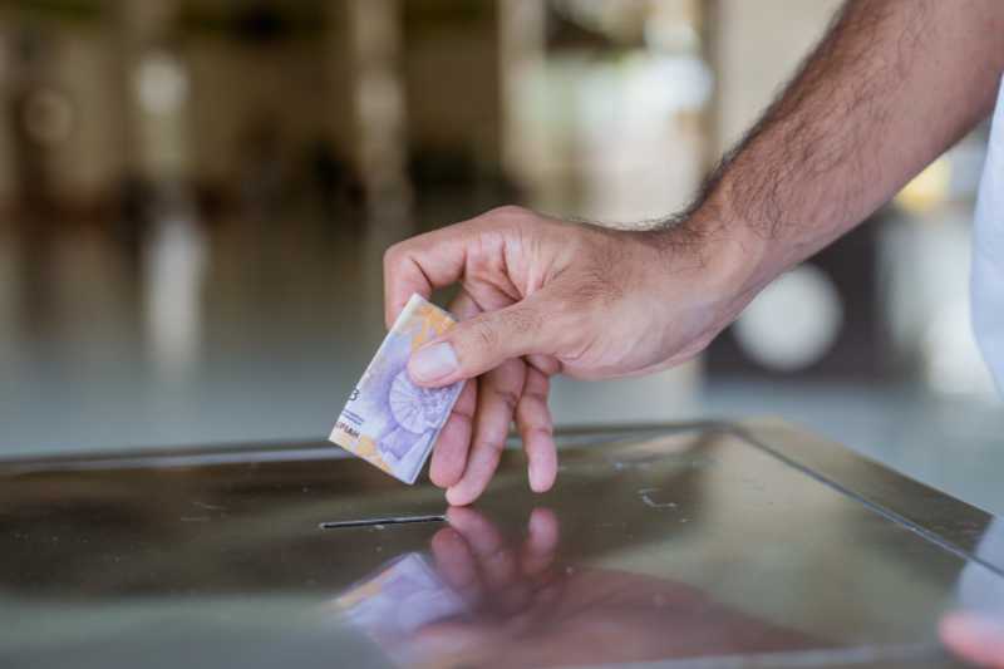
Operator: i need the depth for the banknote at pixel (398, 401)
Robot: About 27.1 inches
